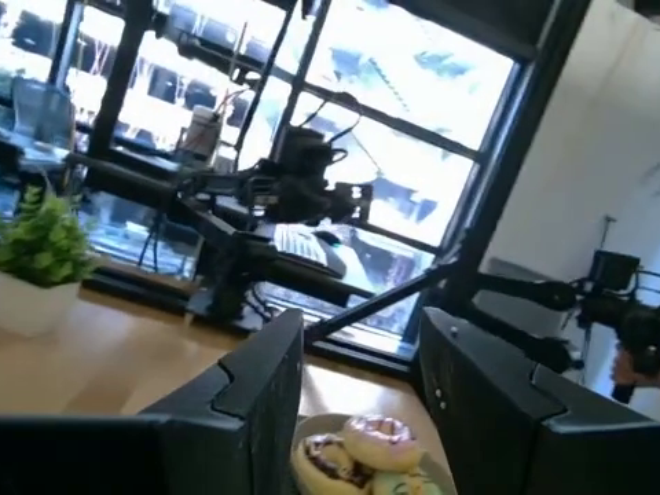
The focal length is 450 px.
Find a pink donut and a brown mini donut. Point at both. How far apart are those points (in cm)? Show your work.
Pink donut: at (380, 440), depth: about 47.8 cm
Brown mini donut: at (330, 475), depth: about 43.9 cm
Gap across the image: about 5.7 cm
Depth gap = 47.8 - 43.9 = 3.9 cm
Distance = sqrt(gap across the image^2 + depth gap^2) = sqrt(5.7^2 + 3.9^2) = 6.9 cm
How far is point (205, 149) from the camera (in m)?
1.582
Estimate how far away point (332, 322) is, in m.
0.834
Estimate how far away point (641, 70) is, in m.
2.535
